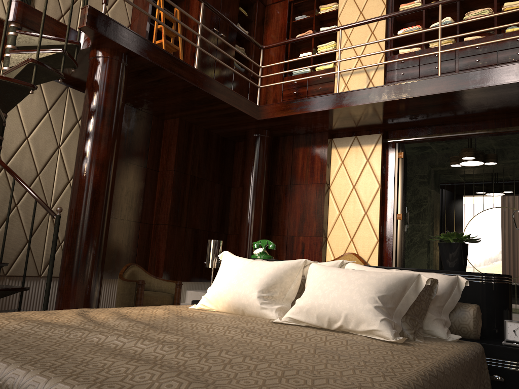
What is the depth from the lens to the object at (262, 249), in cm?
302.6
